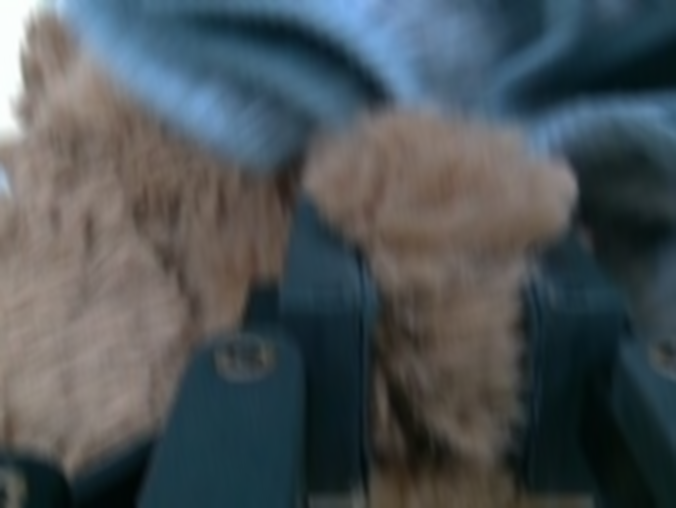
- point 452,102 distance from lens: 9.9 centimeters
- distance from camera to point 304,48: 9.3 centimeters
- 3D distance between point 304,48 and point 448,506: 6.1 centimeters
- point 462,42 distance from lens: 11.4 centimeters
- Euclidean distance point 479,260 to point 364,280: 1.4 centimeters
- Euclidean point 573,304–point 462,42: 5.2 centimeters
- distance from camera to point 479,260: 8.9 centimeters
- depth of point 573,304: 8.0 centimeters
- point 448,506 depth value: 9.3 centimeters
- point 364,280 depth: 8.6 centimeters
